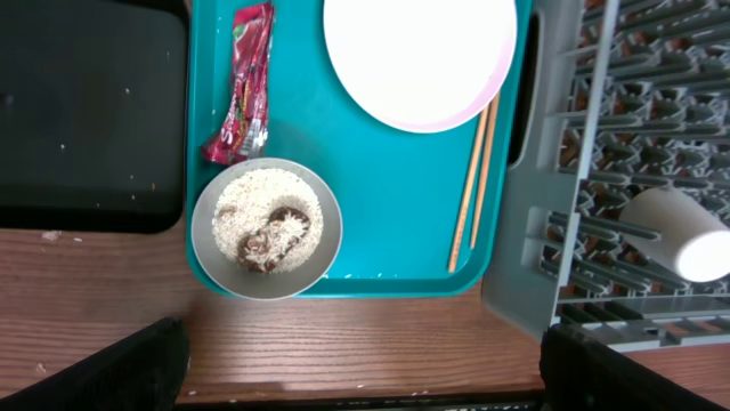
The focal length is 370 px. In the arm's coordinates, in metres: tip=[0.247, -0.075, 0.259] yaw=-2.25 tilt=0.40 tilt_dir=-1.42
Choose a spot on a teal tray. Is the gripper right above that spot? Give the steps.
Teal tray: pixel (391, 170)
Going straight down, the gripper lands at: (289, 200)
Offset right in the image ≈ 0.101 m
Offset up in the image ≈ 0.024 m
Image right, in the arm's axes = (cos(yaw), sin(yaw)) = (cos(-2.25), sin(-2.25)) = (-0.628, -0.778)
Image up, in the arm's axes = (-sin(yaw), cos(yaw)) = (0.778, -0.628)
Move = offset right × image right + offset up × image up = 0.101 × (-0.628, -0.778) + 0.024 × (0.778, -0.628) = (-0.045, -0.094) m
Goal = tip + move = (0.247, -0.075) + (-0.045, -0.094) = (0.202, -0.169) m
Length of the move = √((-0.045)² + (-0.094)²) = 0.104 m
Lined up (within 0.02 m)? 0.104 ≥ 0.02, so no
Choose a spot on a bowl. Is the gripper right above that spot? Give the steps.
Bowl: pixel (254, 285)
Going straight down, the gripper lands at: (289, 200)
Offset right in the image ≈ -0.032 m
Offset up in the image ≈ -0.071 m
Image right, in the arm's axes = (cos(yaw), sin(yaw)) = (cos(-2.25), sin(-2.25)) = (-0.628, -0.778)
Image up, in the arm's axes = (-sin(yaw), cos(yaw)) = (0.778, -0.628)
Move = offset right × image right + offset up × image up = -0.032 × (-0.628, -0.778) + (-0.071) × (0.778, -0.628) = (-0.035, 0.069) m
Goal = tip + move = (0.247, -0.075) + (-0.035, 0.069) = (0.212, -0.006) m
Length of the move = √((-0.035)² + 0.069²) = 0.077 m
Lined up (within 0.02 m)? 0.077 ≥ 0.02, so no
